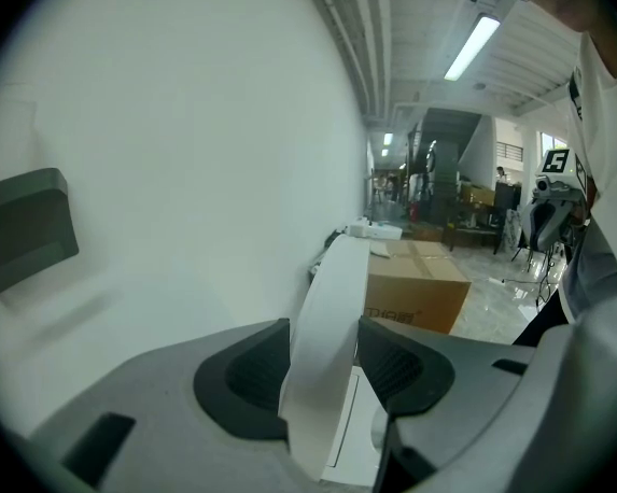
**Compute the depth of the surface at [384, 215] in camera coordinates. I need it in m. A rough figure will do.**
3.6 m

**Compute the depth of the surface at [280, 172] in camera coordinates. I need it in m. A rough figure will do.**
0.5 m

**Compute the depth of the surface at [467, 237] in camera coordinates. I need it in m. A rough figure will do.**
2.3 m

